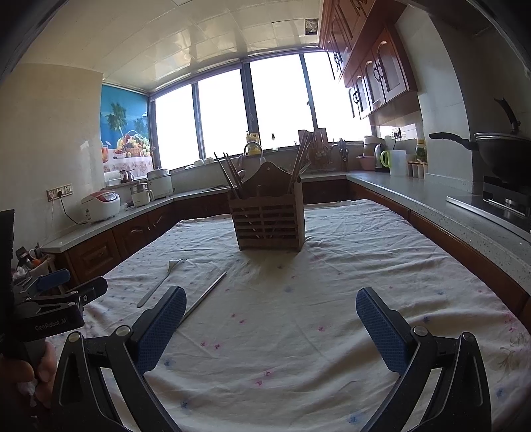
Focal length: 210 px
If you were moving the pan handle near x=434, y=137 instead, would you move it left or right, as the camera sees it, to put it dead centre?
left
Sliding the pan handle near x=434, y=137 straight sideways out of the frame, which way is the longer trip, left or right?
left
